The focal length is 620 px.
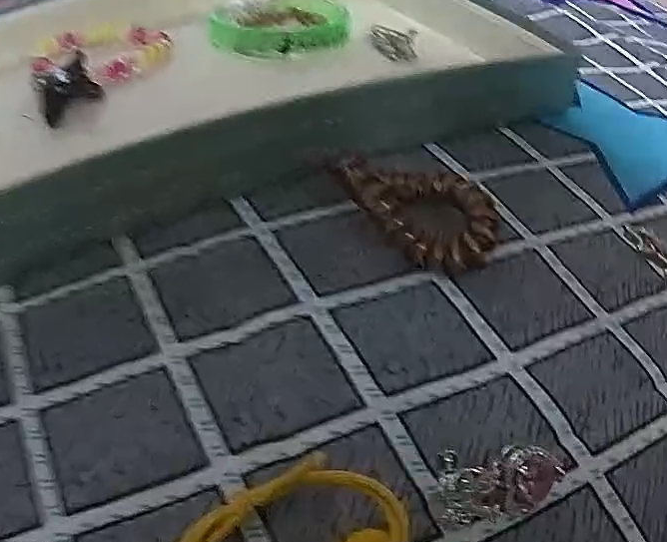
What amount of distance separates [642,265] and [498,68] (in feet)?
0.316

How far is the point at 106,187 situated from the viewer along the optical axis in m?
0.178

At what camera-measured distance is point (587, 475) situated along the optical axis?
143 mm

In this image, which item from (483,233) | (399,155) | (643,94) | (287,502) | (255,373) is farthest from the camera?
(643,94)

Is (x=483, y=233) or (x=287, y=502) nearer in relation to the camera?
(x=287, y=502)

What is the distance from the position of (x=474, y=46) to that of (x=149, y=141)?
0.729 feet

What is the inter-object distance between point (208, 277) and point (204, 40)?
0.184m

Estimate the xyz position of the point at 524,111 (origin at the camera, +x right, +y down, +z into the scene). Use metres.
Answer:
(0.088, -0.076, 0.269)

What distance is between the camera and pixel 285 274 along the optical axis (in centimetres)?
18.7

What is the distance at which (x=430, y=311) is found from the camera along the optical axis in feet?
0.591

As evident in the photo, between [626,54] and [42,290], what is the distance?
38.5 centimetres

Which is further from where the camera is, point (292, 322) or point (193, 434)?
point (292, 322)

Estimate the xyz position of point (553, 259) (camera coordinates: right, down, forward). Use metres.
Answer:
(0.076, -0.006, 0.203)

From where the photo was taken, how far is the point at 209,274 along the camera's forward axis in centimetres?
18.5

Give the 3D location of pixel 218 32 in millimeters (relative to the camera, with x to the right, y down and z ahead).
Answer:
(-55, -125, 299)

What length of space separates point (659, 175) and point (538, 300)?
126 mm

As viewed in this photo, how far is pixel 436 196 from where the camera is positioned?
8.12 inches

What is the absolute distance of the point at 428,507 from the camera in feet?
0.440

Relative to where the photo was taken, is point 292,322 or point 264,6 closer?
point 292,322

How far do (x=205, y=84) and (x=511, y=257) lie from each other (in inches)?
6.23

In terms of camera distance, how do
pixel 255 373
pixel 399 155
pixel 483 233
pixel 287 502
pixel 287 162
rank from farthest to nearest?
pixel 399 155 > pixel 287 162 > pixel 483 233 > pixel 255 373 > pixel 287 502

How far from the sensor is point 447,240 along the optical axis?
0.195 metres

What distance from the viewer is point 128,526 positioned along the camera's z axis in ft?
0.408
